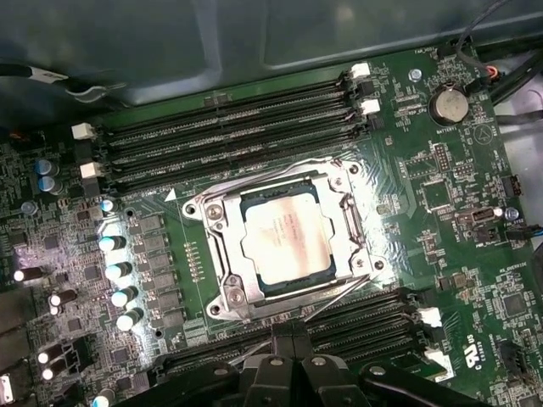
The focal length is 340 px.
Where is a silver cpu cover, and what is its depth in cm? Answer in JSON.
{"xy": [283, 228], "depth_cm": 17.9}
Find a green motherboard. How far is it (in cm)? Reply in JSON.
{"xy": [389, 136], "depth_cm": 19.7}
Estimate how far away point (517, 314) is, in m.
0.196
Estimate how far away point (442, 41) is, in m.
0.202
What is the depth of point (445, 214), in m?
0.196
